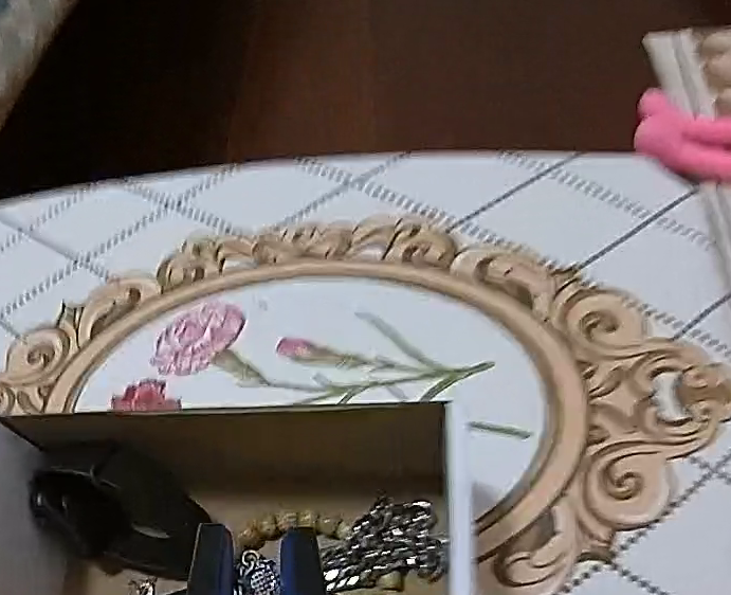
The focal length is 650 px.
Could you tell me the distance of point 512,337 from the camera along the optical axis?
11.63 inches

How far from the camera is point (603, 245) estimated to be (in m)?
0.318

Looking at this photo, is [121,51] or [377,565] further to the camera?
[121,51]

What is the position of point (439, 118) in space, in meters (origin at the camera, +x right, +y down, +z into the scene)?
(0.129, -0.298, 1.059)

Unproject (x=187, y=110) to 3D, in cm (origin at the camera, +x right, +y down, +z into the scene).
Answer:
(-32.1, -35.7, 116.0)

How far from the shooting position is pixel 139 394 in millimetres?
304

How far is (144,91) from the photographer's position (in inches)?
47.98

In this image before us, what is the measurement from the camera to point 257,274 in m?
0.335

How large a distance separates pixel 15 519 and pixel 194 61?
119.7 centimetres

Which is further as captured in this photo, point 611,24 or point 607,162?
point 611,24

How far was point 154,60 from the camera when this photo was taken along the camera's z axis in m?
1.280

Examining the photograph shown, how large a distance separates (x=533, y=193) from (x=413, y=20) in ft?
3.341

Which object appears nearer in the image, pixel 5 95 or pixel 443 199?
pixel 443 199

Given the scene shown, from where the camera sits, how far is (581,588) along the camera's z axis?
230 millimetres

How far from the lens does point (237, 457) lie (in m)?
0.242

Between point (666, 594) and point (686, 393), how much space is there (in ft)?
0.293

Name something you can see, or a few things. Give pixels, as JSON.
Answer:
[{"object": "small dark owl-like pendant", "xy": [260, 592]}]

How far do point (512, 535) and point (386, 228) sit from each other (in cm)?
16.7
